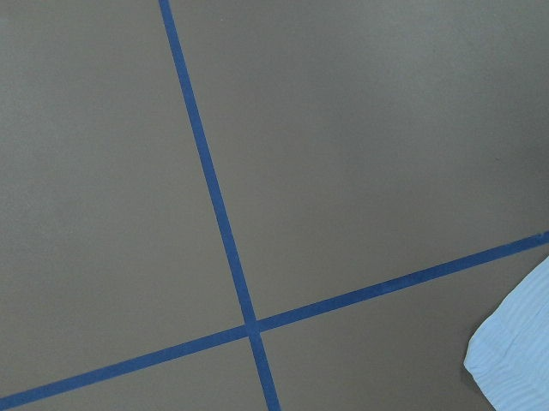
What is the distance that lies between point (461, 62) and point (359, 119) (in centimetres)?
11.7

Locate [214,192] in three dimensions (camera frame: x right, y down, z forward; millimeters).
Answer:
(-54, -14, 362)

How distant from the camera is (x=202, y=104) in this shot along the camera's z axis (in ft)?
1.25

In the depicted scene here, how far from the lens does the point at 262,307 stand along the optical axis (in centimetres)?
34.1

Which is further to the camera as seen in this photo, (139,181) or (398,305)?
(139,181)

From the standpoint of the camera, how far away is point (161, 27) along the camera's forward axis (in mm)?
398

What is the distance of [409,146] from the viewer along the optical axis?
37.0cm

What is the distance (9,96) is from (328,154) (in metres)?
0.31

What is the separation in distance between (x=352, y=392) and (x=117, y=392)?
193mm

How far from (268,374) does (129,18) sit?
0.36 meters

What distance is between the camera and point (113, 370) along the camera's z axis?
0.33 metres

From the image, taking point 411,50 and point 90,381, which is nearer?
point 90,381

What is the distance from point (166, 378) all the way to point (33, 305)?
0.13 m

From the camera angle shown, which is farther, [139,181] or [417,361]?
[139,181]

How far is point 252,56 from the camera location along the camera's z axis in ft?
1.28

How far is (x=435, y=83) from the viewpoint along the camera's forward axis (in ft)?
1.25

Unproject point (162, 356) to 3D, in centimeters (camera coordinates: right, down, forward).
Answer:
(-9.4, 12.4, 33.3)

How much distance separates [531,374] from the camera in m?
0.32

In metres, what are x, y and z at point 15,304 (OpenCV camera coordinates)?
(-0.224, 0.084, 0.343)

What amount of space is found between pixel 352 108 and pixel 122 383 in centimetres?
31.6

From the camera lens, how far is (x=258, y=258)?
0.35 metres
